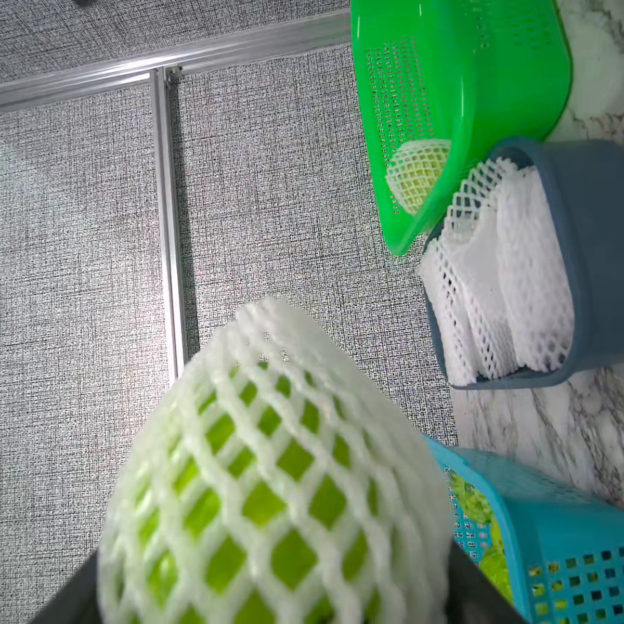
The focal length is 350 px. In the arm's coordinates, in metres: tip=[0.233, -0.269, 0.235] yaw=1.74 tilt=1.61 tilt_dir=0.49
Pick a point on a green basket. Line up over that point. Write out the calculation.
Green basket: pixel (463, 68)
Spot straight below the gripper: right of the picture
Error right in the picture ≈ -0.031 m
Error up in the picture ≈ -0.234 m
Picture right, in the arm's axes = (cos(yaw), sin(yaw)) = (cos(1.74), sin(1.74)) = (-0.168, 0.986)
Picture up, in the arm's axes = (-sin(yaw), cos(yaw)) = (-0.986, -0.168)
Move = error right × picture right + error up × picture up = -0.031 × (-0.168, 0.986) + (-0.234) × (-0.986, -0.168) = (0.236, 0.009) m
Goal = tip + move = (0.233, -0.269) + (0.236, 0.009) = (0.469, -0.260) m
Distance to move = √(0.236² + 0.009²) = 0.236 m
Lined up before moving (within 0.02 m)? 0.236 ≥ 0.02, so no
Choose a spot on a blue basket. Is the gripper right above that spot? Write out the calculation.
Blue basket: pixel (577, 564)
Spot straight below the gripper: right of the picture
Error right in the picture ≈ 0.191 m, after correcting for the viewing angle (in raw pixels, the point is left of the landing spot)
Error up in the picture ≈ -0.021 m
Picture right, in the arm's axes = (cos(yaw), sin(yaw)) = (cos(1.74), sin(1.74)) = (-0.168, 0.986)
Picture up, in the arm's axes = (-sin(yaw), cos(yaw)) = (-0.986, -0.168)
Move = error right × picture right + error up × picture up = 0.191 × (-0.168, 0.986) + (-0.021) × (-0.986, -0.168) = (-0.011, 0.192) m
Goal = tip + move = (0.233, -0.269) + (-0.011, 0.192) = (0.222, -0.077) m
Distance to move = √((-0.011)² + 0.192²) = 0.192 m
Lined up (within 0.02 m)? 0.192 ≥ 0.02, so no
